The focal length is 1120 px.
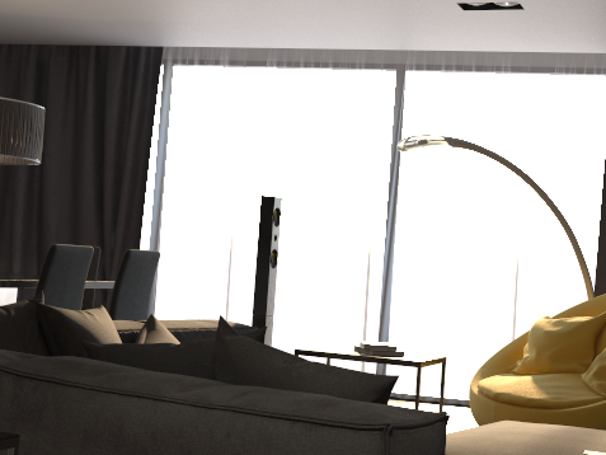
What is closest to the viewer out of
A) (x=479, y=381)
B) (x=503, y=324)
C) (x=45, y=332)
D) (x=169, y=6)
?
(x=45, y=332)

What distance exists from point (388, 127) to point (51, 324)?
4956 mm

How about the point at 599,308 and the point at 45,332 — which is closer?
the point at 45,332

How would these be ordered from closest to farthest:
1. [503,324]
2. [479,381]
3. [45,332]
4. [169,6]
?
[45,332]
[479,381]
[169,6]
[503,324]

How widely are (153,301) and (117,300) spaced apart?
2.76 metres

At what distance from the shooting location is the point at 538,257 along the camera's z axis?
797 centimetres

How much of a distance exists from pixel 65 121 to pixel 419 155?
2.85 metres

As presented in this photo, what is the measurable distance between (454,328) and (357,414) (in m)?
6.06

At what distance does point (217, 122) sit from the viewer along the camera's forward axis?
344 inches

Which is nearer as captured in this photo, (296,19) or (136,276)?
(136,276)

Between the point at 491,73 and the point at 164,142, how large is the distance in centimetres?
262

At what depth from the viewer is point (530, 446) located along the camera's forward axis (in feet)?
11.8

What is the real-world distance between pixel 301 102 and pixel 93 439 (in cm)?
635

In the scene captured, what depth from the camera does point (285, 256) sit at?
336 inches

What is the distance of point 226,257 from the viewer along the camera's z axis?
8.66m

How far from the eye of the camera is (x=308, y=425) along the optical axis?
216 centimetres

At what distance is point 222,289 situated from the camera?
8.65 meters

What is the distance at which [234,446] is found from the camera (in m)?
2.22

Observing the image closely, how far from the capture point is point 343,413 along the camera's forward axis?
2157mm

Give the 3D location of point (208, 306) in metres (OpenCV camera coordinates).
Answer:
(-0.73, 0.61, 8.67)

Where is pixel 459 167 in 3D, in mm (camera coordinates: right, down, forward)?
(1145, -443, 8158)

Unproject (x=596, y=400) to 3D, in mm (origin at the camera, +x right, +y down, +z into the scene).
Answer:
(1412, 834, 5376)
